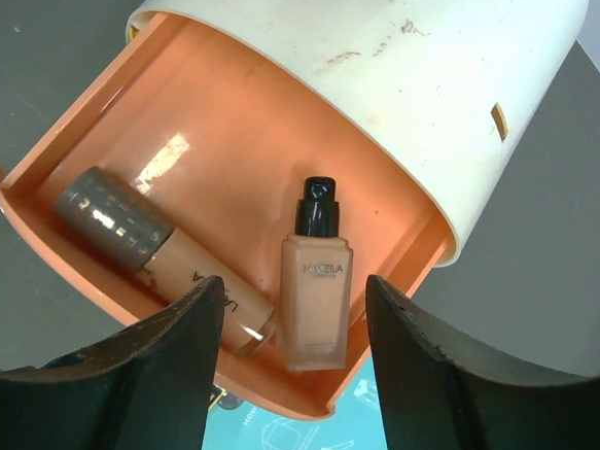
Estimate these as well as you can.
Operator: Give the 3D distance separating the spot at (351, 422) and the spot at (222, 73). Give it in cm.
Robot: approximately 38.6 cm
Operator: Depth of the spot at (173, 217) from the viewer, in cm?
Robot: approximately 21.2 cm
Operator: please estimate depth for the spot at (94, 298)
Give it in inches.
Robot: approximately 5.6 in
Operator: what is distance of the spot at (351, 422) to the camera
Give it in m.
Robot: approximately 0.440 m
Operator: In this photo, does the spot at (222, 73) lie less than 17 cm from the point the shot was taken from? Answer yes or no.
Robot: no
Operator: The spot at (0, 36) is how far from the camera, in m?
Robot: approximately 0.334 m
